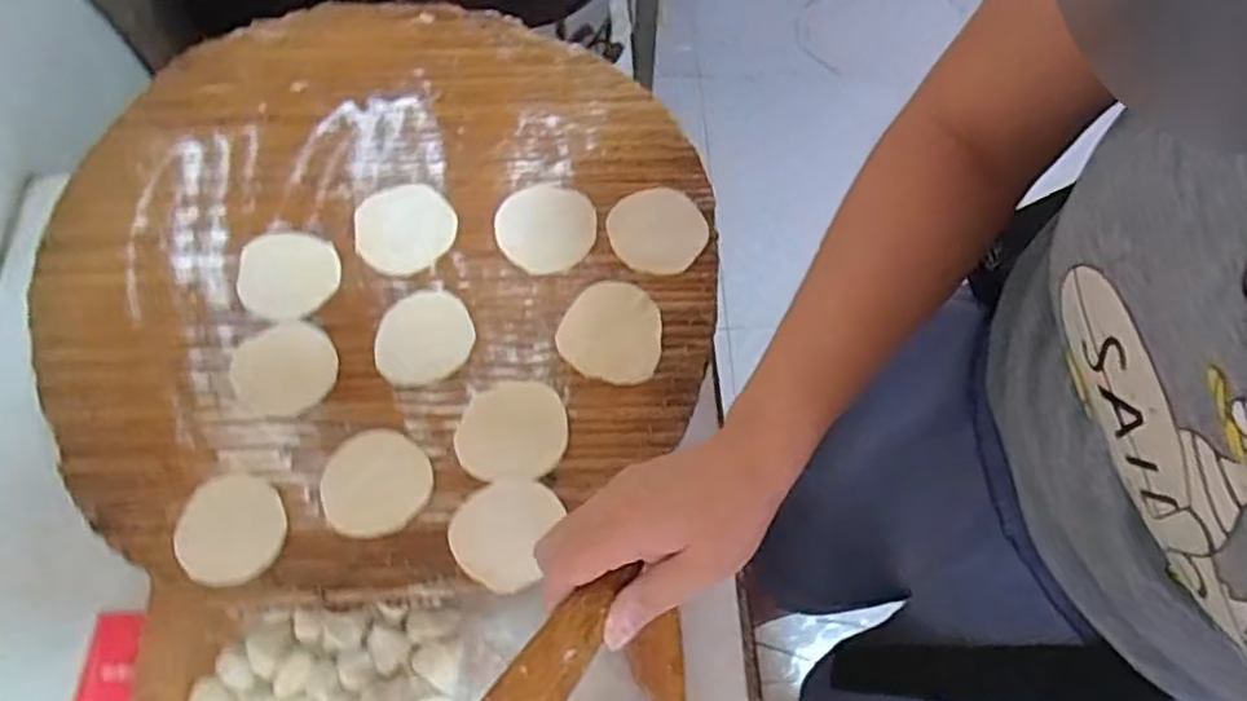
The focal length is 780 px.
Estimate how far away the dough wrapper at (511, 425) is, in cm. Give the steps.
Opposite edges: (454, 433), (568, 432)
Actual span ≈ 7.2 cm
Span in the image = √((568 − 454)² + (433 − 432)²) = 114 px
Distance = focal length × actual span ÷ span in the image = 780 × 7.2 ÷ 114 = 49.3 cm
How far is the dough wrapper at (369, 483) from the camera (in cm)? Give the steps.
Opposite edges: (319, 483), (434, 483)
Actual span ≈ 7.0 cm
Span in the image = 434 − 319 = 115 px
Distance = focal length × actual span ÷ span in the image = 780 × 7.0 ÷ 115 = 47.5 cm
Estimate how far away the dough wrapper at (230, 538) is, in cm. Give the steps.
Opposite edges: (173, 531), (288, 531)
Actual span ≈ 6.8 cm
Span in the image = 288 − 173 = 115 px
Distance = focal length × actual span ÷ span in the image = 780 × 6.8 ÷ 115 = 46.1 cm
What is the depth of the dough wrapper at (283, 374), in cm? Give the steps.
Opposite edges: (229, 368), (338, 368)
Actual span ≈ 7.1 cm
Span in the image = 338 − 229 = 109 px
Distance = focal length × actual span ÷ span in the image = 780 × 7.1 ÷ 109 = 50.8 cm
